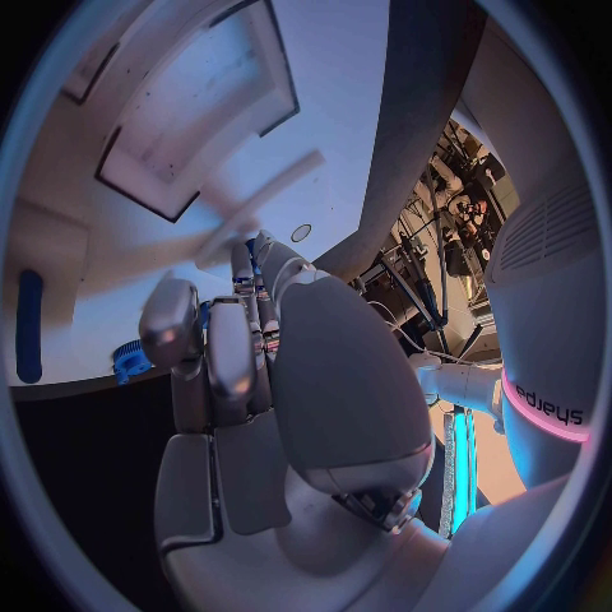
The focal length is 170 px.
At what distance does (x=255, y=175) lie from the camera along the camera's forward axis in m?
0.09

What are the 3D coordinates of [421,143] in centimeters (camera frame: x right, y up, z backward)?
(12.8, 13.9, -12.5)

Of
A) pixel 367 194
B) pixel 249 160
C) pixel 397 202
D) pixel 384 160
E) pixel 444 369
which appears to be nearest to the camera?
pixel 249 160

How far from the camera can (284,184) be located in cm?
9.9

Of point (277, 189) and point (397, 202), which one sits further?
point (397, 202)

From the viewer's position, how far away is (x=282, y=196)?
10.6 cm

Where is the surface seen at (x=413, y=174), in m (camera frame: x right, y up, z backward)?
(0.153, 0.143, -0.178)

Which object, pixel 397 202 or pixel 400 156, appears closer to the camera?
pixel 400 156

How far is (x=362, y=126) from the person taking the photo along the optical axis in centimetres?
8.6

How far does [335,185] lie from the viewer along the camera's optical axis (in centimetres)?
12.8

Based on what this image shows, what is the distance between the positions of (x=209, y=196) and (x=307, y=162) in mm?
61

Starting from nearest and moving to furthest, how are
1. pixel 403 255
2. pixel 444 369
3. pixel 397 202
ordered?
pixel 397 202 < pixel 444 369 < pixel 403 255

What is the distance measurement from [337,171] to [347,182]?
0.02m

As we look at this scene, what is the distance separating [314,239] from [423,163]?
0.17 metres

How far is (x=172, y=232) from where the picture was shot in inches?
3.25

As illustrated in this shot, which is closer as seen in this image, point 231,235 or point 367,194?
point 231,235

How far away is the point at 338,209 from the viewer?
0.17m

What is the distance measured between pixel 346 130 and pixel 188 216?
0.342ft

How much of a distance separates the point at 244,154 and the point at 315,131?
0.04 meters

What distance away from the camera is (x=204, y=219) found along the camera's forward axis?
91 millimetres

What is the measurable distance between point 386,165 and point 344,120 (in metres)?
0.09

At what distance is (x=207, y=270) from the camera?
0.13 meters

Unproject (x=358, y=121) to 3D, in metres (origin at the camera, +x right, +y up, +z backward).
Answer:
(0.037, 0.094, -0.082)
